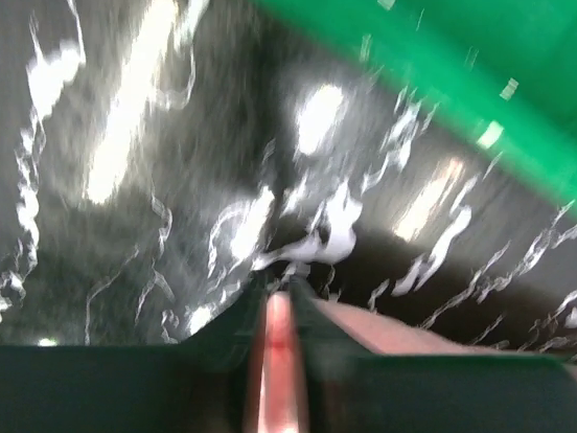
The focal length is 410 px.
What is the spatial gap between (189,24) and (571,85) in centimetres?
14.3

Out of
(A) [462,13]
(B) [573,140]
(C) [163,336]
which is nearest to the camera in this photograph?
(A) [462,13]

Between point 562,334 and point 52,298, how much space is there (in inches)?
10.98

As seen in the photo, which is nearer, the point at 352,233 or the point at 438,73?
the point at 438,73

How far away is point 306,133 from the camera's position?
16.2cm

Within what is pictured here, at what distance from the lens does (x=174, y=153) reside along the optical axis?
6.36 inches

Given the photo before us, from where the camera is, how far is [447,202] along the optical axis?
0.184m

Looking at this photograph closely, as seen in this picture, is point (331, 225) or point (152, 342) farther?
point (152, 342)

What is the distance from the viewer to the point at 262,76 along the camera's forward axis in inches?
5.91

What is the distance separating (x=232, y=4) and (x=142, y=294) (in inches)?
5.23

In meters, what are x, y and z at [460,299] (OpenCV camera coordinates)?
(0.091, 0.044, 0.214)

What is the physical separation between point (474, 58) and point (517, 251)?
10.2cm

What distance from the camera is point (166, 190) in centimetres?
16.9

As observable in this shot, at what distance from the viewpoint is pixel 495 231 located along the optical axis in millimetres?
194

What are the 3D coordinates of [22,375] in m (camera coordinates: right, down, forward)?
(-0.021, 0.013, 0.032)

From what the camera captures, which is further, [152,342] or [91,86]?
[152,342]

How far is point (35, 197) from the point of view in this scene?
16.5cm

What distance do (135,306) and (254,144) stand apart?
0.102 meters

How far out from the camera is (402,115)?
6.37 inches

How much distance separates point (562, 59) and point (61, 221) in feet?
0.683

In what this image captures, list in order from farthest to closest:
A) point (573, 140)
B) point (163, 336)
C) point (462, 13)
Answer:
point (163, 336) → point (573, 140) → point (462, 13)

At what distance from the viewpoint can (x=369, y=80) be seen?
15.4 cm

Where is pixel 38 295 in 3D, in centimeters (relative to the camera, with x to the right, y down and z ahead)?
(-11.9, 3.8, 18.9)
